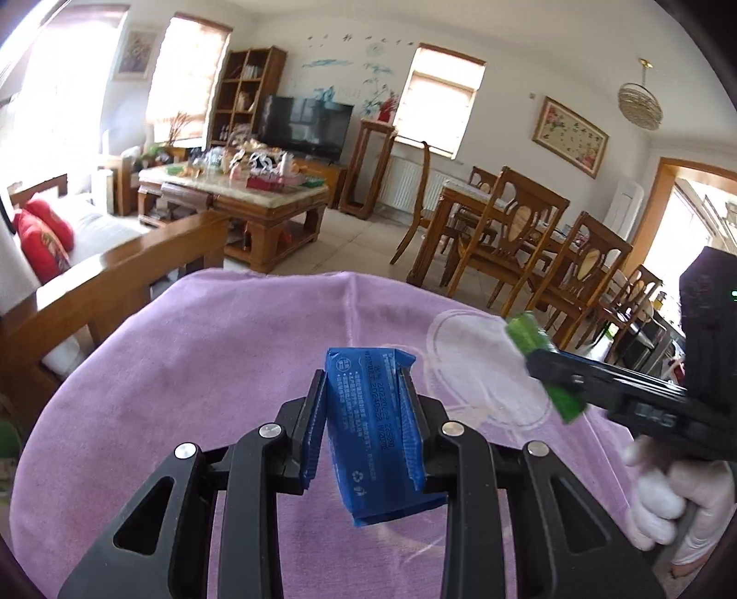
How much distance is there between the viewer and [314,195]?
181.2cm

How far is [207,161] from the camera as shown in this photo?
1.779m

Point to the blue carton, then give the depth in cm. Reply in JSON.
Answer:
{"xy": [375, 432], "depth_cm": 10.8}

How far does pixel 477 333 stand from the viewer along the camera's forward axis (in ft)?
1.009

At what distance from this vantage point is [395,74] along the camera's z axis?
2.547 m

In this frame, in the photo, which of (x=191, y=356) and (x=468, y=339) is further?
(x=468, y=339)

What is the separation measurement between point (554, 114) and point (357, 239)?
2.886 metres

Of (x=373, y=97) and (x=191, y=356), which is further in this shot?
(x=373, y=97)

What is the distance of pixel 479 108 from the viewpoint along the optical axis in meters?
2.508

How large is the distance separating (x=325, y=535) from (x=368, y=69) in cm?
393.2

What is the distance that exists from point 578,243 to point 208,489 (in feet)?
6.359

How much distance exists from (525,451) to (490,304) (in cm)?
221.1

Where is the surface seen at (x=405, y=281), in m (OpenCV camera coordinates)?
(0.319, -0.198, 2.060)

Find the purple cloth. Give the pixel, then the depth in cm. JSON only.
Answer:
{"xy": [207, 359], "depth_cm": 18.7}

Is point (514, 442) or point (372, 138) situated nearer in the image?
point (514, 442)

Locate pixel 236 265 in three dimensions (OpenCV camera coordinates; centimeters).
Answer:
(-77.0, -26.6, 161.6)

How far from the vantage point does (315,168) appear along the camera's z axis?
2914mm

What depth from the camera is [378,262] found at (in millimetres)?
2195

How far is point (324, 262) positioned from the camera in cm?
196.3
